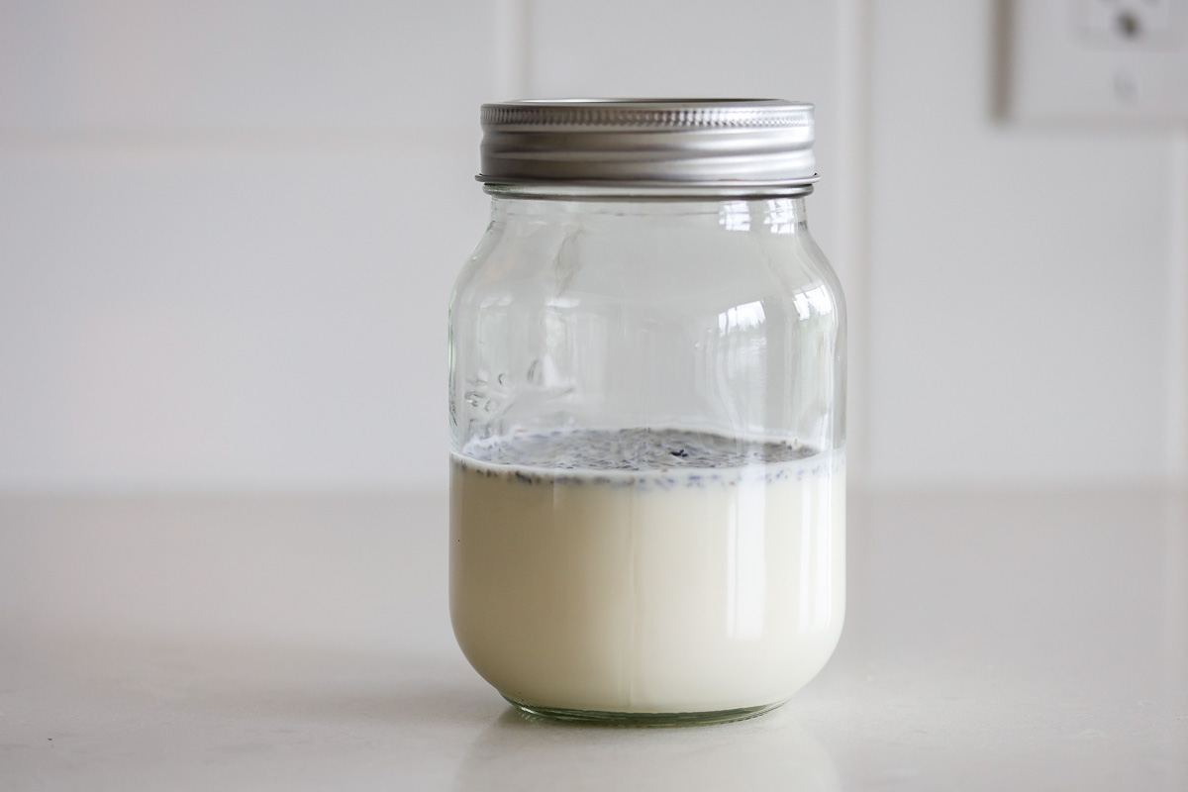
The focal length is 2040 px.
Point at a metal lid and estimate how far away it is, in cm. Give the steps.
Location: (649, 142)
Endpoints: (483, 142), (812, 144)
Apparent size = √((812 − 483)² + (144 − 142)²) = 329 px
True size ≈ 6.7 cm
Distance = focal length × true size ÷ apparent size = 2040 × 6.7 ÷ 329 = 41.5 cm
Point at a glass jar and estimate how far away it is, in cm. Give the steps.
Location: (648, 413)
Endpoints: (648, 100), (648, 722)
Apparent size = 722 − 100 = 622 px
True size ≈ 13.2 cm
Distance = focal length × true size ÷ apparent size = 2040 × 13.2 ÷ 622 = 43.3 cm
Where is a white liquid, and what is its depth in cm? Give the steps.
Location: (646, 581)
Endpoints: (450, 584), (842, 581)
Apparent size = √((842 − 450)² + (584 − 581)²) = 392 px
True size ≈ 8.2 cm
Distance = focal length × true size ÷ apparent size = 2040 × 8.2 ÷ 392 = 42.7 cm
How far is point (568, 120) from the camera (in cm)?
41.3
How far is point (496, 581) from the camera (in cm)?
43.3
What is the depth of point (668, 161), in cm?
41.3
